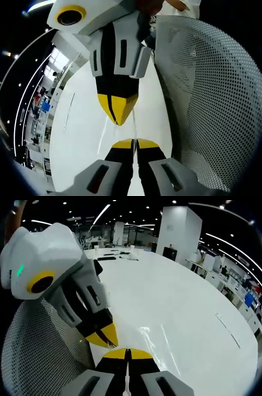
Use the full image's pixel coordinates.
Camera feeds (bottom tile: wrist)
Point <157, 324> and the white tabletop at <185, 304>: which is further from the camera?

The white tabletop at <185, 304>.

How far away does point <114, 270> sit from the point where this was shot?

Approx. 58.2 cm.

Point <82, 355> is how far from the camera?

Approx. 16.6 cm.

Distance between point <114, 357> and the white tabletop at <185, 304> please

Approx. 41.9 cm.

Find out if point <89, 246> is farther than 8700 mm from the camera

Nope.

